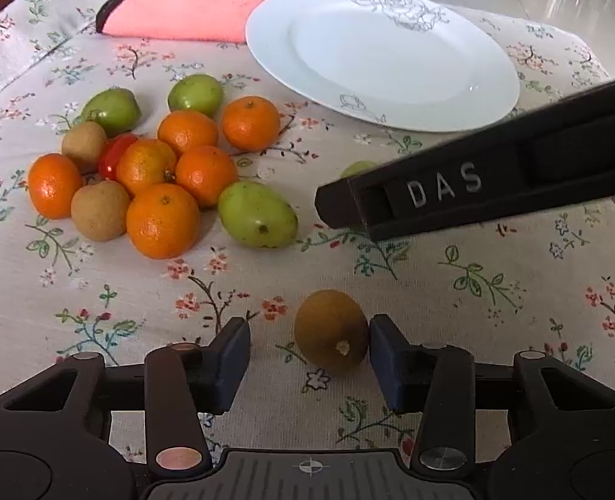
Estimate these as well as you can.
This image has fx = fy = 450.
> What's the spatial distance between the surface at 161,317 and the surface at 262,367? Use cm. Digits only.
4.7
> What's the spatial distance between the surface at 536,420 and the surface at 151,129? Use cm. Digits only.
24.8
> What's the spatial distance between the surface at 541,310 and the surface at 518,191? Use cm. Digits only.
13.8
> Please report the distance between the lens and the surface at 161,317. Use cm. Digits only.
18.1
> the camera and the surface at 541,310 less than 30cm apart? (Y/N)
Y
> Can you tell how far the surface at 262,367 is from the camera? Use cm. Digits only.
17.2
